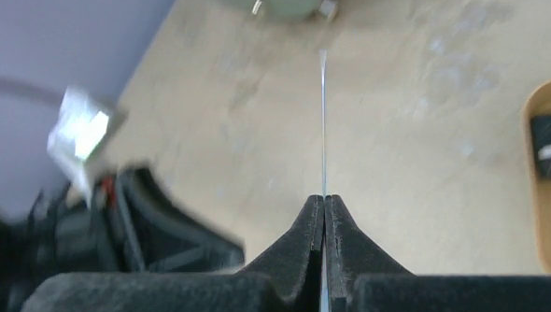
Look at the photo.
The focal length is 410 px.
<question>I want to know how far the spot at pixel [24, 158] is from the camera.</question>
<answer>77.5 centimetres</answer>
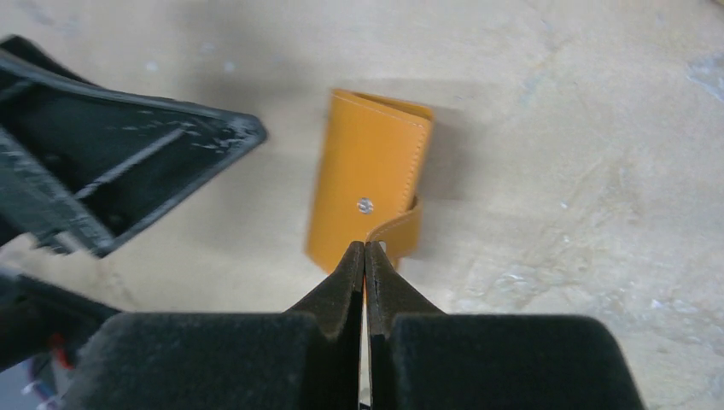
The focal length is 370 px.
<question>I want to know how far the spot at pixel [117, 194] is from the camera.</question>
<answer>15.4 centimetres</answer>
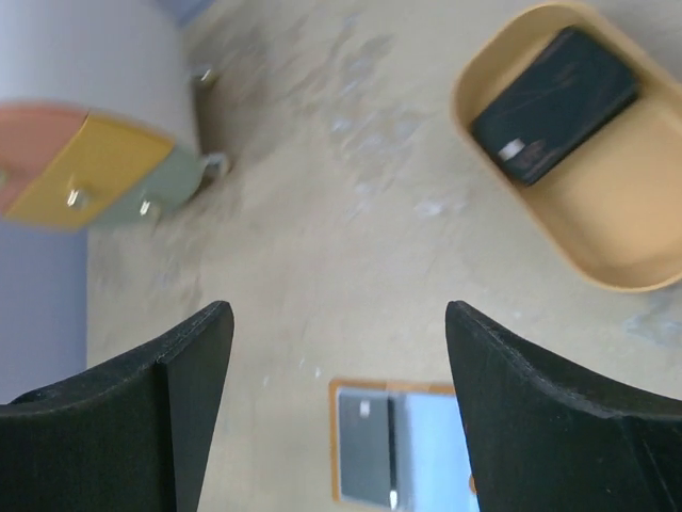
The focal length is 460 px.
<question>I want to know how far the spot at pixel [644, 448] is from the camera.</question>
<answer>5.1 centimetres</answer>
